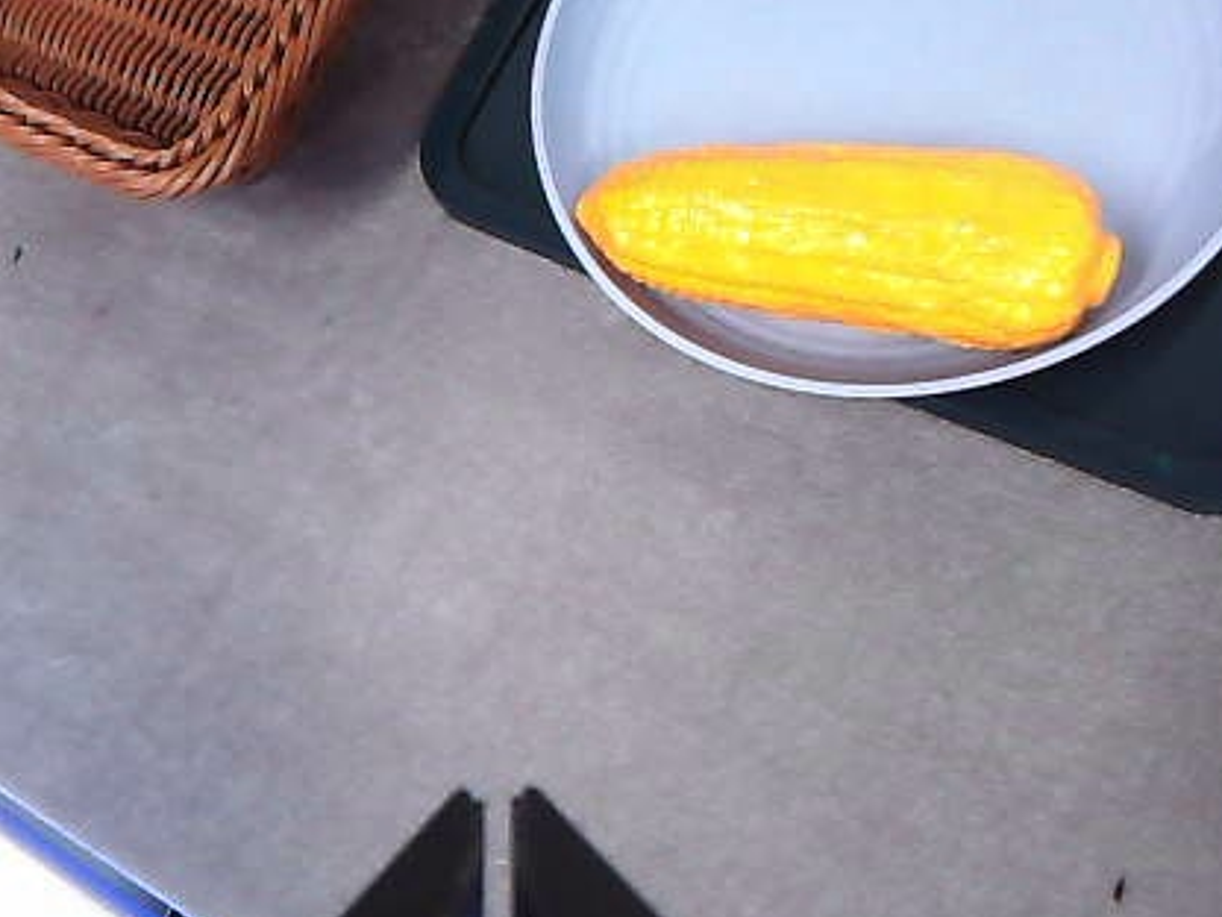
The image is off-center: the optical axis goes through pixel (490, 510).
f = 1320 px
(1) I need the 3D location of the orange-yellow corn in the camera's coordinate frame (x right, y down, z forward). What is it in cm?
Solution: (8.9, -6.7, 33.0)
